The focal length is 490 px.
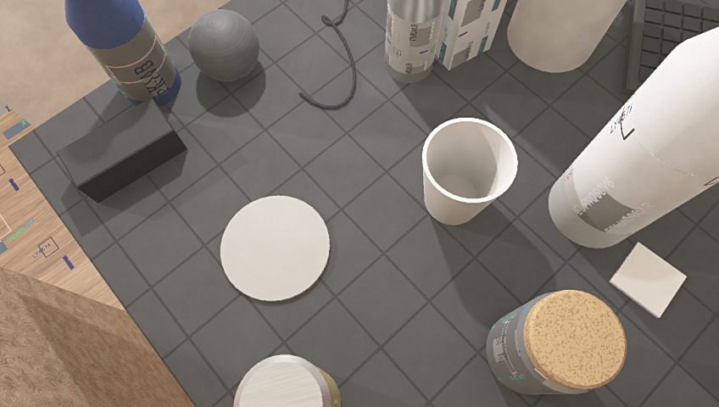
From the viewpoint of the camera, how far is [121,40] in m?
0.403

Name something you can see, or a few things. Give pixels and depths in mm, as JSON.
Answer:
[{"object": "jar", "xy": [557, 345], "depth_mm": 296}, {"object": "coaster", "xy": [275, 248], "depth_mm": 431}, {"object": "block", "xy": [121, 151], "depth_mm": 429}, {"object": "tile", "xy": [648, 280], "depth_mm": 418}]

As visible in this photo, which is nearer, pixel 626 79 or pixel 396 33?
pixel 396 33

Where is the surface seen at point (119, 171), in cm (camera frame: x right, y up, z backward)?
(-21.3, 2.8, -43.6)

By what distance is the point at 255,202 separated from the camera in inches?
17.61

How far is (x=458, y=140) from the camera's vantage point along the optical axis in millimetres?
409

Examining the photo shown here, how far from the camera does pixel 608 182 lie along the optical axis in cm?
34.7

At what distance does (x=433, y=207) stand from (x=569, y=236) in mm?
126

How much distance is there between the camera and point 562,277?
423mm

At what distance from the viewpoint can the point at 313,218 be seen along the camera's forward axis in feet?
1.447

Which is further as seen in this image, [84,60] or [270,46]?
[84,60]

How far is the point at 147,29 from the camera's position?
0.423 metres

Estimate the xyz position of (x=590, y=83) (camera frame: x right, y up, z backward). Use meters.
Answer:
(0.234, 0.122, -0.496)

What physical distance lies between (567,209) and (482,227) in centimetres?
7.2

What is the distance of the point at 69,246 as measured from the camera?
114.9 cm

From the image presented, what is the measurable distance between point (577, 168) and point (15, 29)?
679 mm

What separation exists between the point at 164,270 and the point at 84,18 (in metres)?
0.213

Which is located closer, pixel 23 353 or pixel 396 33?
pixel 396 33
